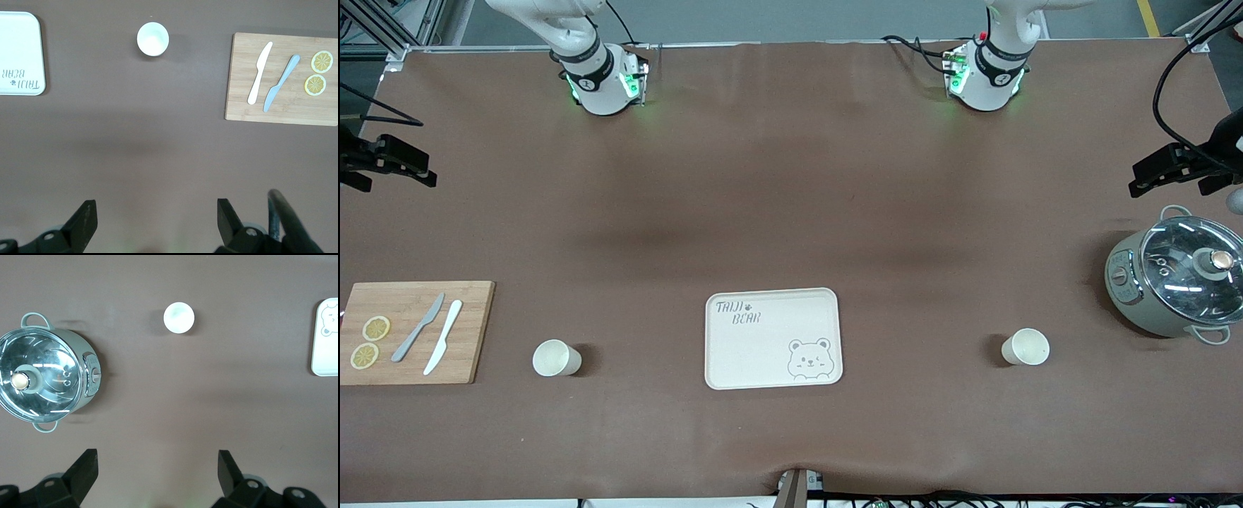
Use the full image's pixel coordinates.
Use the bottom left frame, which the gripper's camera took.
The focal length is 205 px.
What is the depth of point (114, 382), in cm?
64.0
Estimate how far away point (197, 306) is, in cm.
59.0
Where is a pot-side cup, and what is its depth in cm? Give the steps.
Pixel: (179, 318)
Endpoints: (163, 318), (194, 318)
Size in the image = 194 - 163 = 31 px
Real size ≈ 7.9 cm
Distance from the camera = focal length · real size / size in the image = 205 · 7.9 / 31 = 52.2 cm
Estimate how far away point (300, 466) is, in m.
0.675
